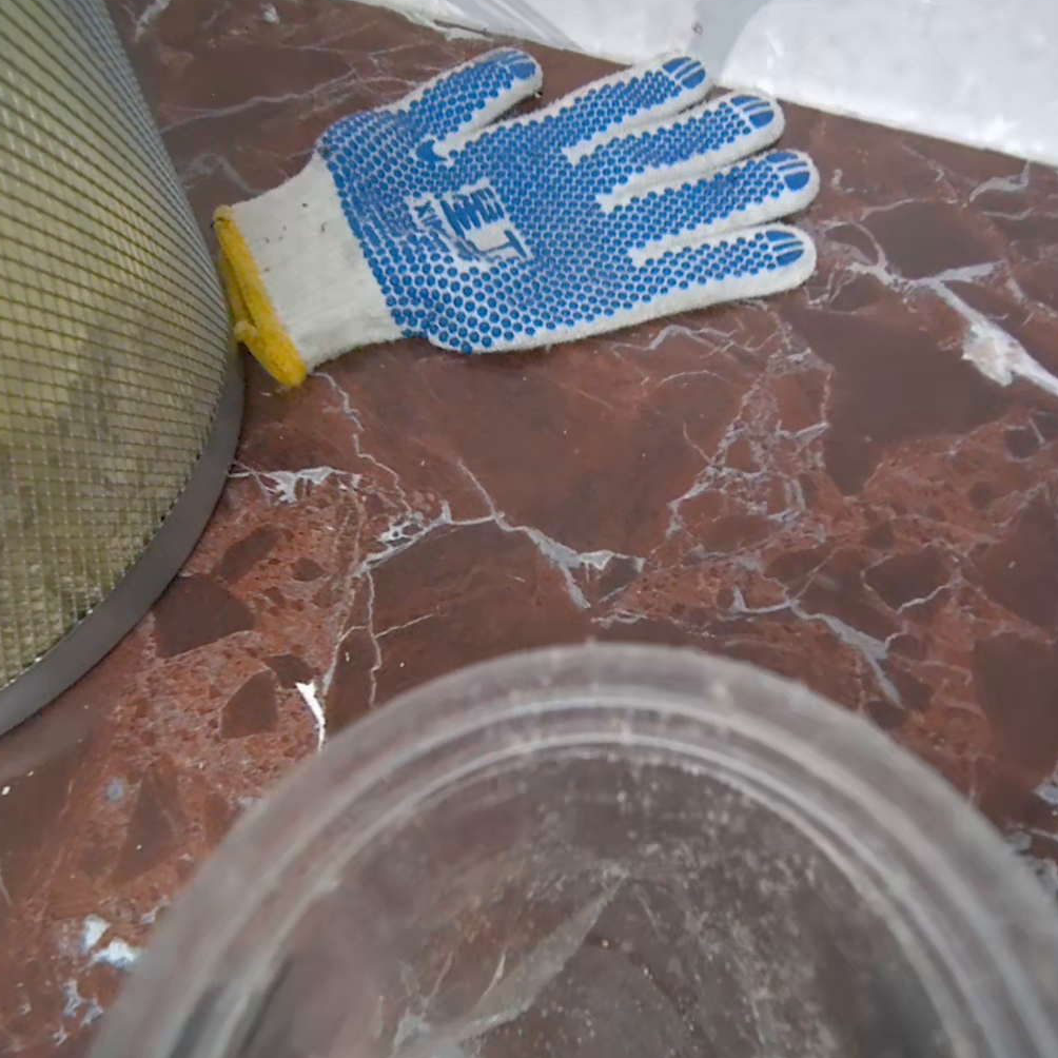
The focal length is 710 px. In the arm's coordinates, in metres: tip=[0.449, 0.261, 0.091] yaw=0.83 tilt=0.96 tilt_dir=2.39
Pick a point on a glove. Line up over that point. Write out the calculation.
Glove: pixel (528, 207)
Spot straight below the gripper: (573, 979)
Error right in the image ~ -0.018 m
Error up in the image ~ 0.233 m
Image right, in the arm's axes = (cos(yaw), sin(yaw)) = (cos(0.83), sin(0.83)) = (0.675, 0.738)
Image up, in the arm's axes = (-sin(yaw), cos(yaw)) = (-0.738, 0.675)
Move = error right * image right + error up * image up = -0.018 * (0.675, 0.738) + 0.233 * (-0.738, 0.675) = (-0.184, 0.144) m
Target = tip + move = (0.449, 0.261) + (-0.184, 0.144) = (0.265, 0.405) m
Distance to move = sqrt((-0.184)**2 + 0.144**2) = 0.234 m
Already lined up (within 0.02 m)? 0.234 >= 0.02, so no
